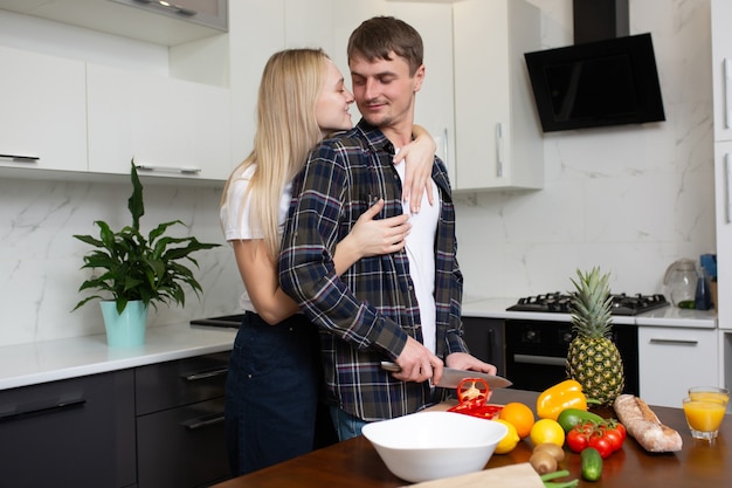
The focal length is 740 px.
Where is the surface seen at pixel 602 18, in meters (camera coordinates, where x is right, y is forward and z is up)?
(1.08, 3.38, 1.03)

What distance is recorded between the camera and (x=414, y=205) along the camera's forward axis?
69.4 inches

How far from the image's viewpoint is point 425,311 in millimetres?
1749

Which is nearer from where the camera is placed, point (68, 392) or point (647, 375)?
point (68, 392)

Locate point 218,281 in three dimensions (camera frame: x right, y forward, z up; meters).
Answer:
(-0.69, 3.46, -0.18)

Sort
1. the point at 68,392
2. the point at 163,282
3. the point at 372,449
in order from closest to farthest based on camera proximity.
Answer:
the point at 372,449 → the point at 68,392 → the point at 163,282

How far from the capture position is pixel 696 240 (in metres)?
3.32

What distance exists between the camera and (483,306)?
3.50m

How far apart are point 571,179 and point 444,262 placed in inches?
81.8

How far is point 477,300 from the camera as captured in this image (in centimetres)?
387

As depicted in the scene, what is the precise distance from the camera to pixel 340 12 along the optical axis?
361cm

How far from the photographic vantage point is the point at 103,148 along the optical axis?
260 cm

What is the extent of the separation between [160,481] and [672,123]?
265cm

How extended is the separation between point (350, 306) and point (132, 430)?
3.92 feet

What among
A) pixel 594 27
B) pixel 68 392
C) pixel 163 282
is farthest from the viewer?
pixel 594 27

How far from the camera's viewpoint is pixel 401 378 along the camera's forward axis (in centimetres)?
160

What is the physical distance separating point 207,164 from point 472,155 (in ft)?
4.23

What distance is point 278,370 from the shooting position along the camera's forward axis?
1785mm

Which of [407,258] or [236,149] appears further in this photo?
[236,149]

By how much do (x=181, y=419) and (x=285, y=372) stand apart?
91 centimetres

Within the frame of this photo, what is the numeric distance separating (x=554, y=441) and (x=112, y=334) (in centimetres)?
182

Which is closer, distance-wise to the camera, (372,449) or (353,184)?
(372,449)

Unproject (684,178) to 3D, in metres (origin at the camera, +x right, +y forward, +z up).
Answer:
(1.44, 3.35, 0.30)
